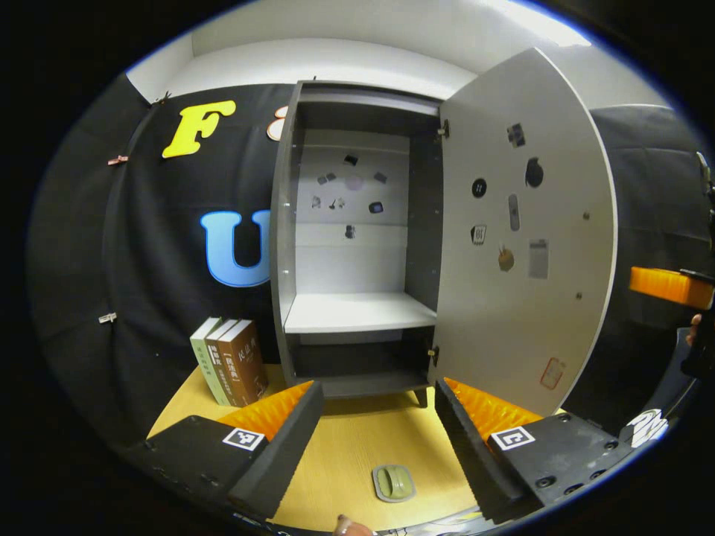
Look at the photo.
Camera-to-point x=232, y=345 range? Reply in plain English.
Point x=232, y=345 lies at roughly 18.9 inches from the camera.

Camera-to-point x=455, y=442 range? Reply in plain English.
Point x=455, y=442 lies at roughly 3.2 inches from the camera.

Camera-to-point x=474, y=339 range? Reply in plain English.
Point x=474, y=339 lies at roughly 14.6 inches from the camera.

Camera-to-point x=371, y=378 range? Reply in plain English.
Point x=371, y=378 lies at roughly 21.5 inches from the camera.

